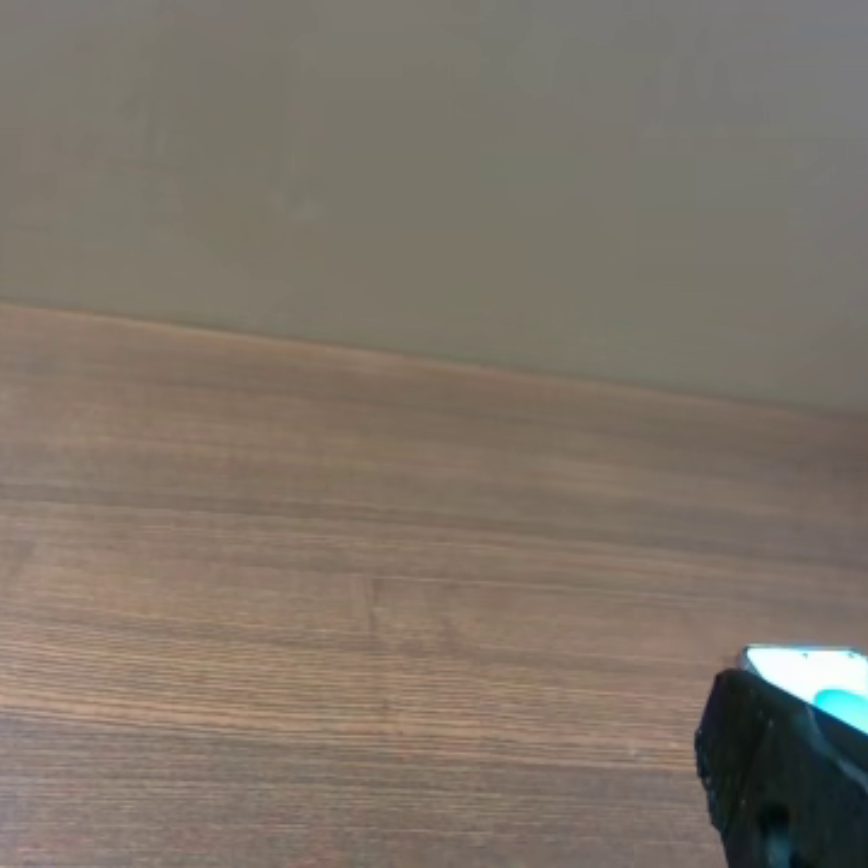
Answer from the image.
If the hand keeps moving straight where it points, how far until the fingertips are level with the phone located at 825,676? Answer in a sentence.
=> The axial distance from the jaws to the phone located at 825,676 is 21.1 cm.
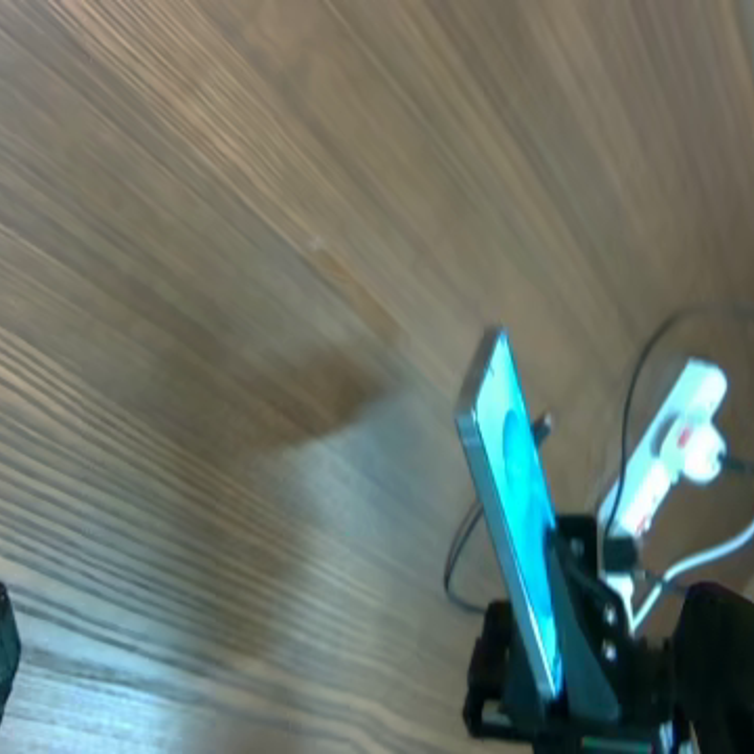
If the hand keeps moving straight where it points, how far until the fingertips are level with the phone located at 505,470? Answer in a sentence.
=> The axial distance from the jaws to the phone located at 505,470 is 14.8 cm.
